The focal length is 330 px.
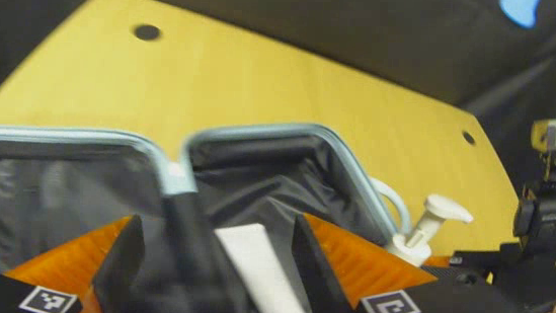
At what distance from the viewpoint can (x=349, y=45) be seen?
2.234 feet

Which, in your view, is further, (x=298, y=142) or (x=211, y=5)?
(x=211, y=5)

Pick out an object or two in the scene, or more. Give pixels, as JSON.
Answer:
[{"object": "pump bottle", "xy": [426, 222]}, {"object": "stand", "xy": [545, 193]}, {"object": "white tube", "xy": [265, 281]}]

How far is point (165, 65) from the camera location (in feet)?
1.593

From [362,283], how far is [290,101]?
0.500 meters

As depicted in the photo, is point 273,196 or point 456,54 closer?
point 273,196

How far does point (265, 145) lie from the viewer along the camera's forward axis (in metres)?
0.391

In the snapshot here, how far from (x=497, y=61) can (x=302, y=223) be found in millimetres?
907

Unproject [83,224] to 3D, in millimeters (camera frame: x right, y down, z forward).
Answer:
(-169, 79, 251)

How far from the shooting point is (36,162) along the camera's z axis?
0.828 feet

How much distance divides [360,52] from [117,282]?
72.6 centimetres

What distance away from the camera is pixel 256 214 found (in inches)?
15.01

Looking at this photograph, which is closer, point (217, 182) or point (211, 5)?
point (217, 182)

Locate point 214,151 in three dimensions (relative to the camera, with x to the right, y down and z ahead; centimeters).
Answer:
(-7.1, -0.6, 36.0)

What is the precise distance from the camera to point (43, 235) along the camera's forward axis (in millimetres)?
226

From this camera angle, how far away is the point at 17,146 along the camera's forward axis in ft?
0.767

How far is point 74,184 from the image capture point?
10.41 inches

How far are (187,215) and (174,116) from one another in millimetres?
210
